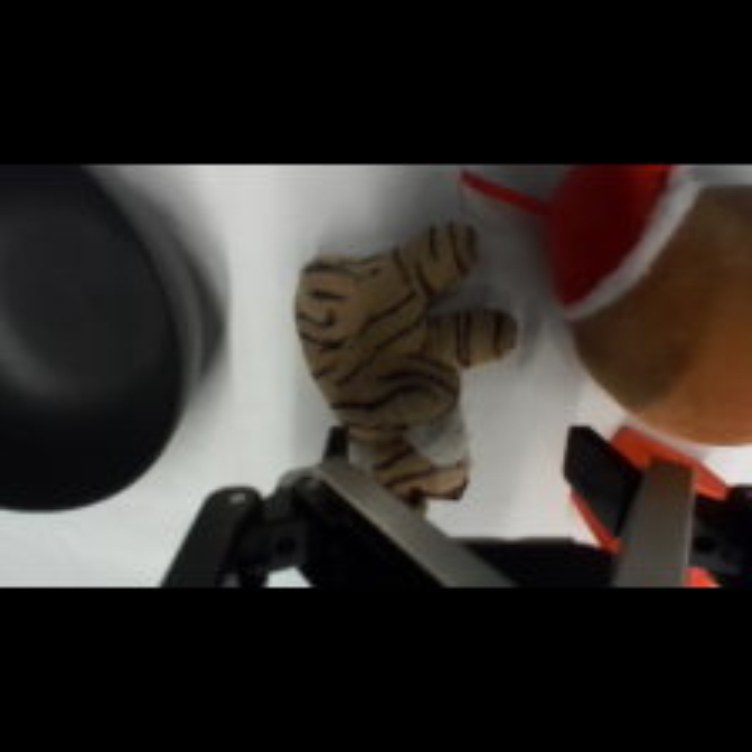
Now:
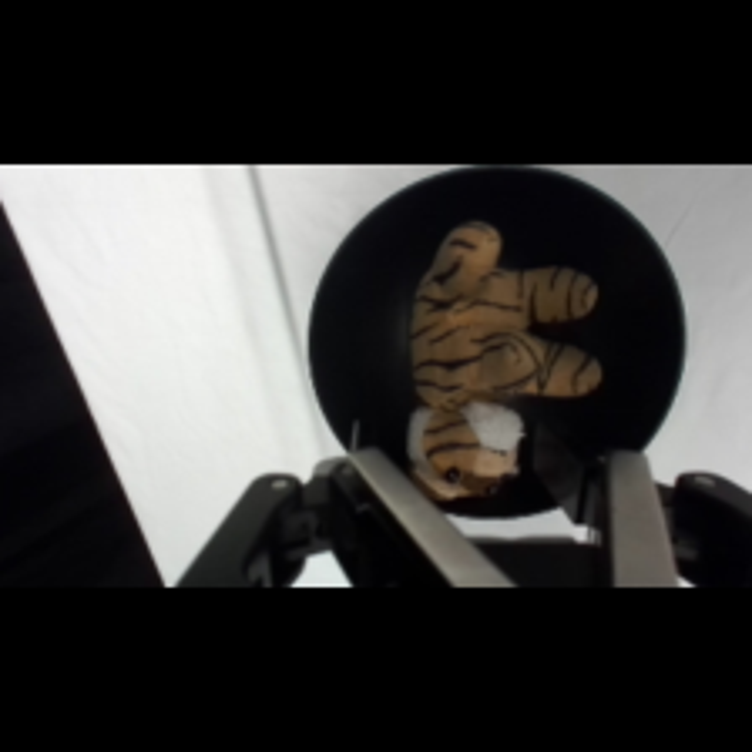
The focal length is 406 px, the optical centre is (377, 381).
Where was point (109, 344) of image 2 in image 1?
out of view
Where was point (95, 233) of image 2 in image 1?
out of view
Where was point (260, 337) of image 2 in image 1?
out of view
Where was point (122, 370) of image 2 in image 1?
out of view
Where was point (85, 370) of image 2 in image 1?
out of view
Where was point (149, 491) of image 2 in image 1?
out of view
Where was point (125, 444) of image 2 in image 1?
out of view
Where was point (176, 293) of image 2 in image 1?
out of view
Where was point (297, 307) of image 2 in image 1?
out of view
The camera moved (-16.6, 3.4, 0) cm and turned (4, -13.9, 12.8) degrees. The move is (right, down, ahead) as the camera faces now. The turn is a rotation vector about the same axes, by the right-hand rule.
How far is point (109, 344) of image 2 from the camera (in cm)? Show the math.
Same point in image 1: out of view, so can't triangulate
Depth ≈ 31.2 cm
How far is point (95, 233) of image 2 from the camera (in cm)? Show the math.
Same point in image 1: out of view, so can't triangulate
Depth ≈ 28.6 cm
